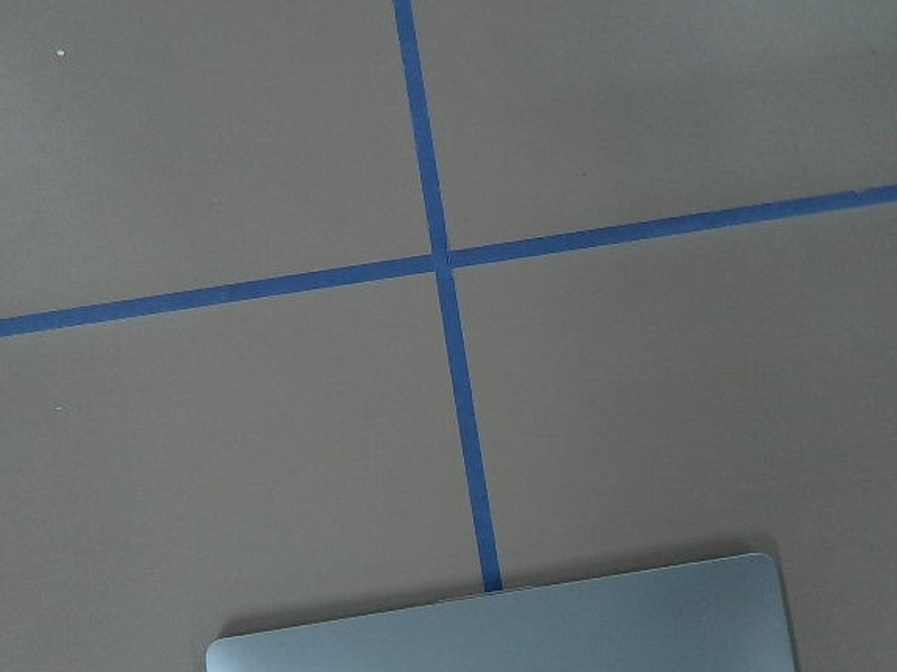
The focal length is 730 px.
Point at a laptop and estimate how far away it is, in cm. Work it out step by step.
Position in the image: (675, 654)
Edges: (210, 647), (791, 647)
Size in the image = 791 - 210 = 581 px
Actual size: about 30.9 cm
Depth = focal length * actual size / size in the image = 730 * 30.9 / 581 = 38.8 cm
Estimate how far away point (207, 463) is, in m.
0.40
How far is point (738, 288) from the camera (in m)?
0.40
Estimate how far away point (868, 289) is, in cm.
40.2
